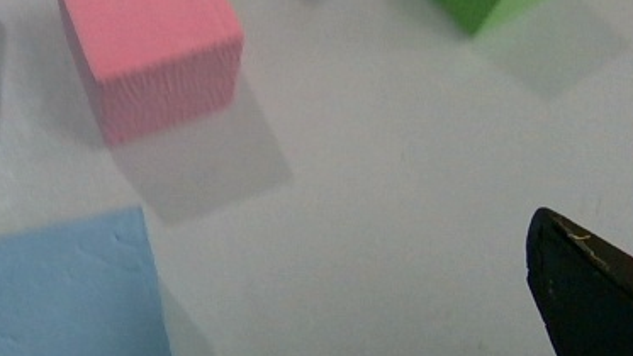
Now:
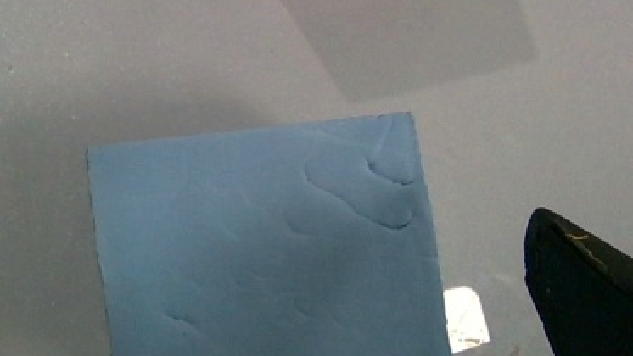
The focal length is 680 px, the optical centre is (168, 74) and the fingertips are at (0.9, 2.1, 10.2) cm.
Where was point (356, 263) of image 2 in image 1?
[109, 293]
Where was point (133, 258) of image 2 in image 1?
out of view
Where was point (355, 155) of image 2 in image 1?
[108, 232]
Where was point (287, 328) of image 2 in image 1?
[69, 334]
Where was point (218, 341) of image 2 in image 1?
[28, 346]
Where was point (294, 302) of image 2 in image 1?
[73, 319]
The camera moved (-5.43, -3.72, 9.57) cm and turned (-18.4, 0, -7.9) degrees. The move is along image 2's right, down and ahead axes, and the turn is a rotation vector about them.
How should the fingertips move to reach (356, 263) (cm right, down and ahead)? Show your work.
In image 1: (109, 293)
Lens distortion: small
Corrected for the turn = (109, 293) rotated by (18.4, 0, 7.9) degrees = (98, 59)
Parallax in x = 98 - 356 = -258 px
Pixels from centre = 98 - 168 = -70 px
Depth = (focal length * move right - pixels from centre * move ahead) / parallax = (680 * (-5.43) - (-70) * 9.57) / (-258) = (-3692.4 - (-669.9)) / (-258) = -3022.5 / (-258) = 11.7 cm
Right of the camera = (x - centre x) * depth / focal length = (356 - 168) * 11.7 / 680 = 3.2 cm
Down from the camera = (y - centre y) * depth / focal length = (263 - 74) * 11.7 / 680 = 3.3 cm
Offset = (right, down, depth) - fingertips = (3.2, 3.3, 11.7) - (0.9, 2.1, 10.2) = (2.3, 1.2, 1.5) cm
Between the fingers? maybe
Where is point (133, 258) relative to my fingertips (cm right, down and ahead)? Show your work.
In image 1: out of view, so can't triangulate
Estimated depth ≈ 11.4 cm
Right of the camera = (x - centre x) * depth / focal length = (133 - 168) * 11.4 / 680 = -0.6 cm
Down from the camera = (y - centre y) * depth / focal length = (258 - 74) * 11.4 / 680 = 3.1 cm
Offset = (right, down, depth) - fingertips = (-0.6, 3.1, 11.4) - (0.9, 2.1, 10.2) = (-1.5, 1.0, 1.2) cm
Between the fingers? maybe
